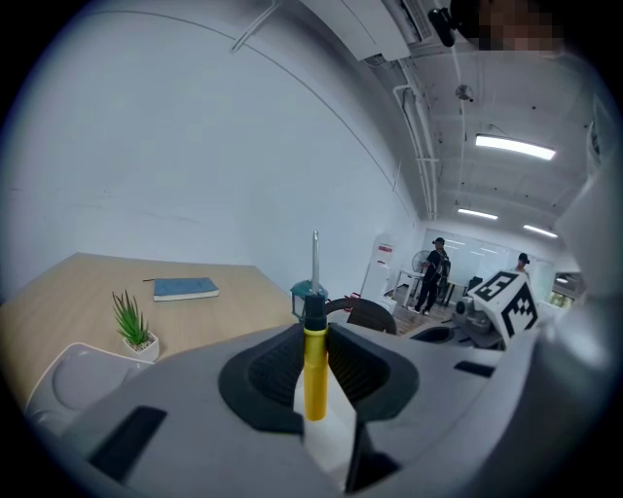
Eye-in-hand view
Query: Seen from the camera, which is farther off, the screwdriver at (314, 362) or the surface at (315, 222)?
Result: The farther one is the surface at (315, 222).
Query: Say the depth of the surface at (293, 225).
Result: That's 1026 mm.
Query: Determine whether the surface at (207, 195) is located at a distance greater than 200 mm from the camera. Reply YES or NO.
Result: YES
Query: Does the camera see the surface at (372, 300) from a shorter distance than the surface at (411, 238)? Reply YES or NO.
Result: YES
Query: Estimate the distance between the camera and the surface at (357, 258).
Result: Maybe 1818 mm.
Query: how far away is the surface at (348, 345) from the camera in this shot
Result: About 83 mm from the camera.
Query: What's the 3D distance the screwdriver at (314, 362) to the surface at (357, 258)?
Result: Roughly 1807 mm.
